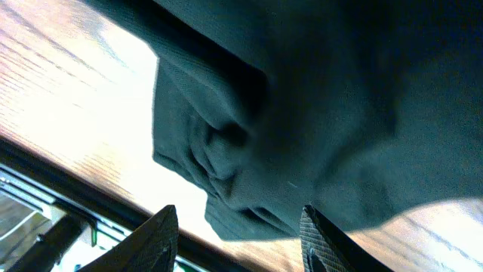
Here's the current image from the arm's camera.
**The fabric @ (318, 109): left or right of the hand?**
right

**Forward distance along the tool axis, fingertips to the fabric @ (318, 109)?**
about 0.045 metres

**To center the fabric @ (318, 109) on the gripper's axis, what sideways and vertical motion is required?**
0.039 metres to the right and 0.031 metres up

